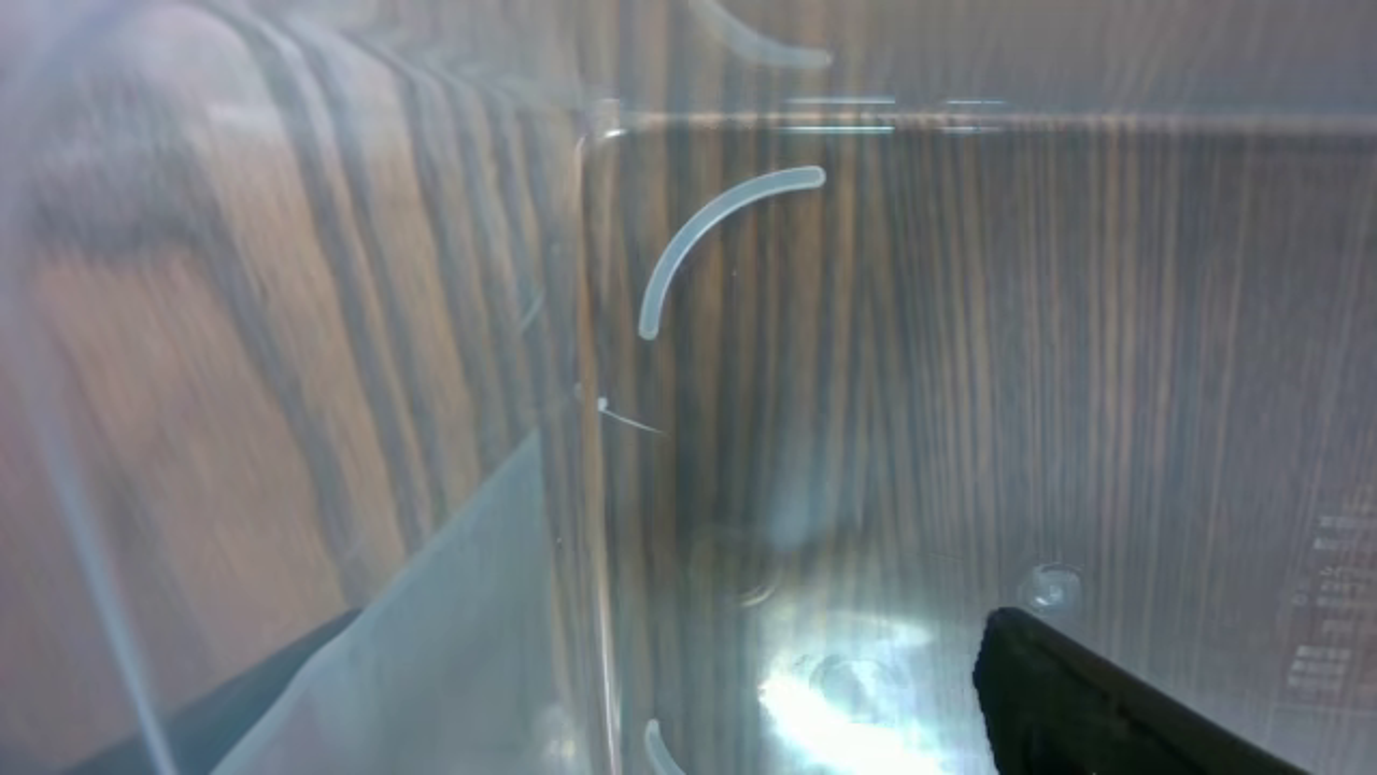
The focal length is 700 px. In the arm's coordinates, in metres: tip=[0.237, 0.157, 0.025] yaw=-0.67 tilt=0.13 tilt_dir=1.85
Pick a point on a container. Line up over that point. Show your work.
Container: at (625, 347)
Where the gripper would land: (707, 493)
Offset right in the picture ≈ -0.015 m
Offset up in the picture ≈ 0.028 m
Picture right, in the arm's axes = (cos(yaw), sin(yaw)) = (cos(-0.67), sin(-0.67)) = (0.784, -0.621)
Picture up, in the arm's axes = (-sin(yaw), cos(yaw)) = (0.621, 0.784)
Move = offset right · picture right + offset up · picture up = -0.015 · (0.784, -0.621) + 0.028 · (0.621, 0.784) = (0.006, 0.031) m
New position = tip + move = (0.237, 0.157) + (0.006, 0.031) = (0.243, 0.188) m
Length of the move = √(0.006² + 0.031²) = 0.032 m
Lined up to begin with (within 0.02 m)? 0.032 ≥ 0.02, so no
